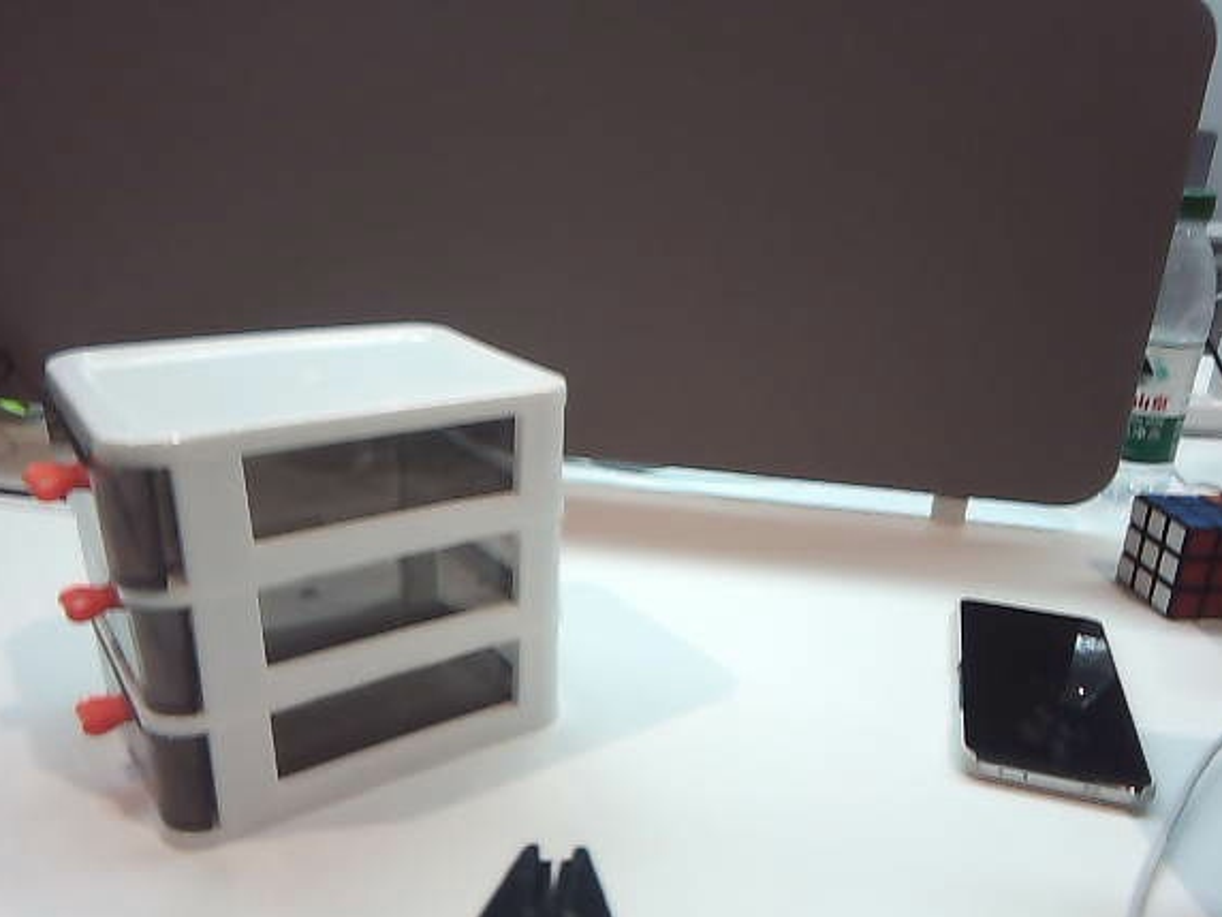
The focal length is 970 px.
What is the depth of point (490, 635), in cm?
39.9
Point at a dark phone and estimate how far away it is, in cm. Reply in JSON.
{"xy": [1050, 695], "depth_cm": 45.4}
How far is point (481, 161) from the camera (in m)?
0.626
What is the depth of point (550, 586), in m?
0.410
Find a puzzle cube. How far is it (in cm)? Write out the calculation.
Pixel: (1197, 550)
Opposite edges: (1192, 494), (1192, 618)
Size in pixels = 618 - 494 = 124 px
Actual size ≈ 7.1 cm
Distance from the camera = focal length · actual size / size in pixels = 970 · 7.1 / 124 = 55.5 cm
